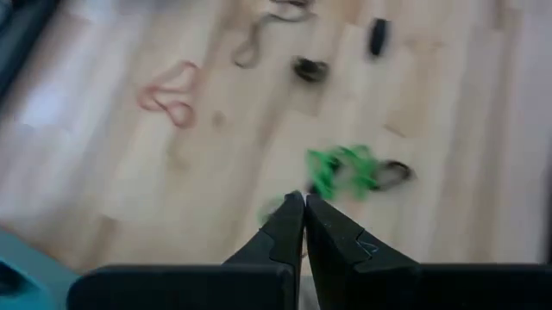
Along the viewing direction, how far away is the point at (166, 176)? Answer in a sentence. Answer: It's 35.6 cm away.
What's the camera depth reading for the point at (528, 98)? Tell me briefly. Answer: 38.9 cm.
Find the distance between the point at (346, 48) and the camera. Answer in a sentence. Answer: That's 39.9 cm.
